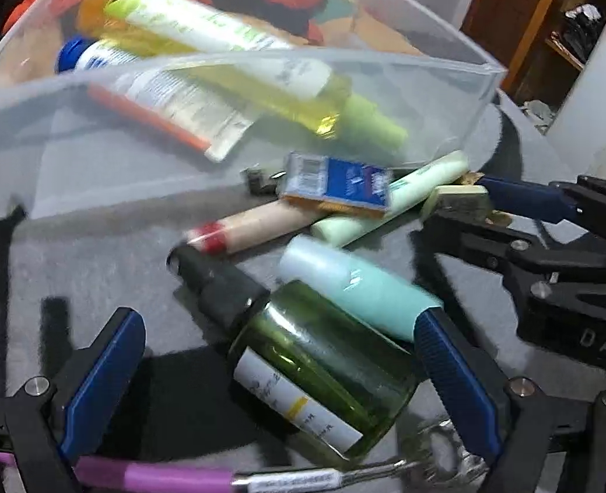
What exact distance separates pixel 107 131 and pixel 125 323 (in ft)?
0.25

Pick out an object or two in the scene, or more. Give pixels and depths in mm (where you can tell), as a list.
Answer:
- white tube (163, 99): 117 mm
- keyring (457, 459)
- green glass bottle (321, 379)

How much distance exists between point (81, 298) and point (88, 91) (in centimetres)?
8.2

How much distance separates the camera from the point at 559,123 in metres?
1.09

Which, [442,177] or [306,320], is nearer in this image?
[306,320]

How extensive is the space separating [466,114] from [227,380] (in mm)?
183

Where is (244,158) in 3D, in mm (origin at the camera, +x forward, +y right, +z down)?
(161, -27, -41)

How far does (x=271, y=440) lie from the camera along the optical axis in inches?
4.58

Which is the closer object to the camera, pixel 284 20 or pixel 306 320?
pixel 306 320

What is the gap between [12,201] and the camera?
0.457ft

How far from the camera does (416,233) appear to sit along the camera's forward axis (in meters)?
0.18

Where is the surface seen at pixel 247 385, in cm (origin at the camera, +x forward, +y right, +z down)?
(11.0, -1.7, 4.6)

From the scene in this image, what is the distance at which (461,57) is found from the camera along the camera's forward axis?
177mm

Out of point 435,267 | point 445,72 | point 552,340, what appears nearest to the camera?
point 552,340

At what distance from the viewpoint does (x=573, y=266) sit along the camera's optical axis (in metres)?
0.10

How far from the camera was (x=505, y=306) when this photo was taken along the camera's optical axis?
168 mm

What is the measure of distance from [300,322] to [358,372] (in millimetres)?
24

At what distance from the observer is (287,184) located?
15.4cm
